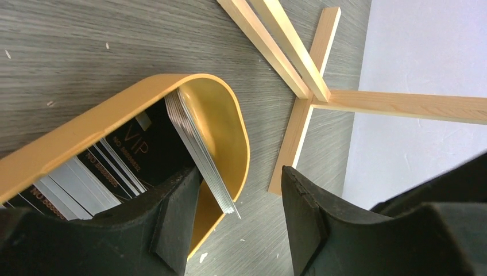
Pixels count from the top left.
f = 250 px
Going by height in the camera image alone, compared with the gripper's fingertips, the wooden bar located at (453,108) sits higher.
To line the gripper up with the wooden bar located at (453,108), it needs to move 21 centimetres right.
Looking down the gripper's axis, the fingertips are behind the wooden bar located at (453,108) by 9 centimetres.
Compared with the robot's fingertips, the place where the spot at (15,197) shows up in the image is lower.
